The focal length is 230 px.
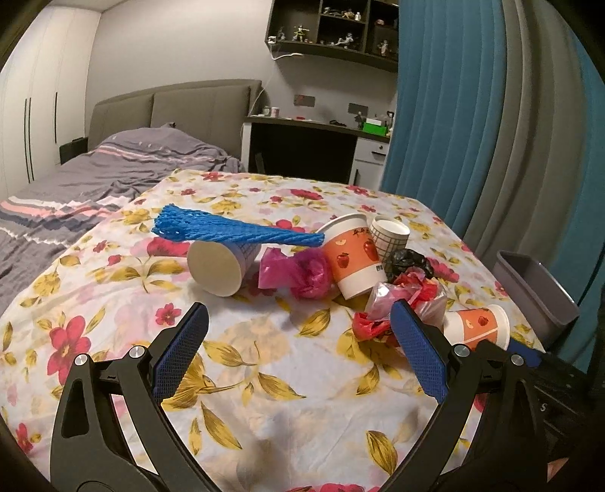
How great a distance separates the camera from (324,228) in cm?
24.2

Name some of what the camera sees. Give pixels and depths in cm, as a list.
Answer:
- black bag (409, 260): 23.3 cm
- checked cup (389, 237): 25.4 cm
- upright orange cup (352, 257): 22.9 cm
- tipped white cup (217, 267): 21.8 cm
- flowered cloth (235, 340): 19.0 cm

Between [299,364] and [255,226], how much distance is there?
0.14m

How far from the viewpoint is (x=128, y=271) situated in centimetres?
23.2

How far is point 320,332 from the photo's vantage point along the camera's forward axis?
21.2cm

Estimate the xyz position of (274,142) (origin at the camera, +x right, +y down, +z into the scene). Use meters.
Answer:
(-0.179, -0.701, 1.535)

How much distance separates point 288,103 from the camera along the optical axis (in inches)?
64.29

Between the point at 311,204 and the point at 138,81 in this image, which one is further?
the point at 138,81

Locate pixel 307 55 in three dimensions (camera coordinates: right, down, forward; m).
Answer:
(0.069, -1.492, 1.405)

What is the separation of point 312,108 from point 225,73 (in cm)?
80.5

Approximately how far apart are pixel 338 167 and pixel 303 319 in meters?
1.38

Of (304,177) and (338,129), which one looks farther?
(304,177)

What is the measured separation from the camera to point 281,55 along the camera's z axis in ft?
4.50

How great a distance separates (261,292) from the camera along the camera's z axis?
25.0 centimetres

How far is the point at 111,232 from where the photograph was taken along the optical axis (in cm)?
29.7

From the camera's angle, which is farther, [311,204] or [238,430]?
[311,204]

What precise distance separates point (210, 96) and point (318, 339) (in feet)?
5.90

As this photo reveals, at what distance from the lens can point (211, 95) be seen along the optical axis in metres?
1.38
